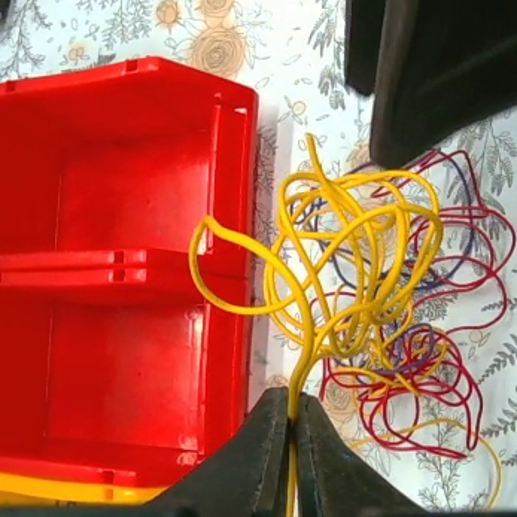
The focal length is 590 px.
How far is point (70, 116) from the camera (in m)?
0.385
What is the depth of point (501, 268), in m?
0.338
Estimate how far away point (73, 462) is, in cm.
33.4
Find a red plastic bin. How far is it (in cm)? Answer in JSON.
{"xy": [93, 374], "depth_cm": 41.7}
